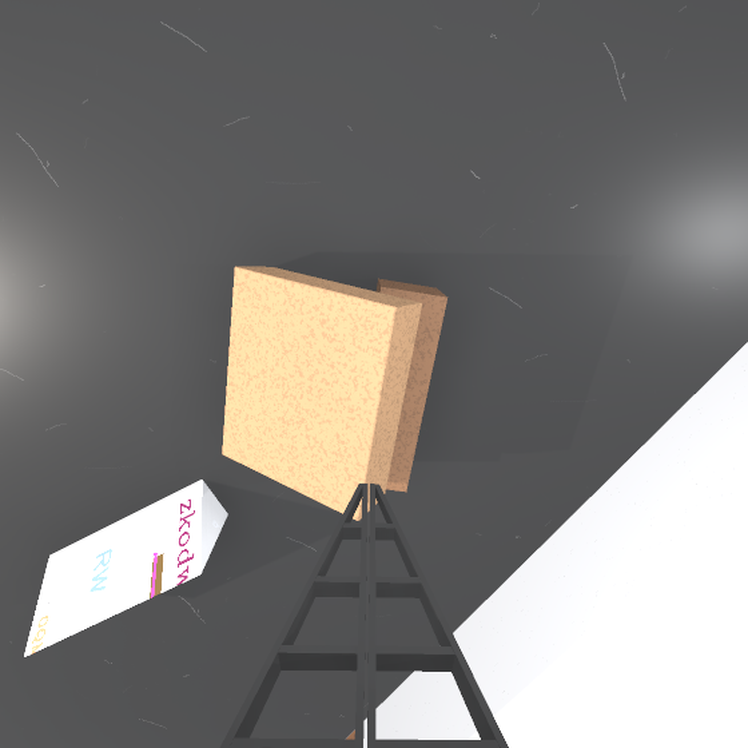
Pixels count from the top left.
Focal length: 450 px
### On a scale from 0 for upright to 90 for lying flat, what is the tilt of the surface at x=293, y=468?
59°

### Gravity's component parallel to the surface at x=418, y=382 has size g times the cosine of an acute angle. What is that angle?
90°

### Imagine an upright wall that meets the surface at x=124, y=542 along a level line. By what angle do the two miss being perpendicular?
61°

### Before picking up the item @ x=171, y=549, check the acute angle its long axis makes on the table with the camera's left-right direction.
28°

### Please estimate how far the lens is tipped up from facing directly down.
18°

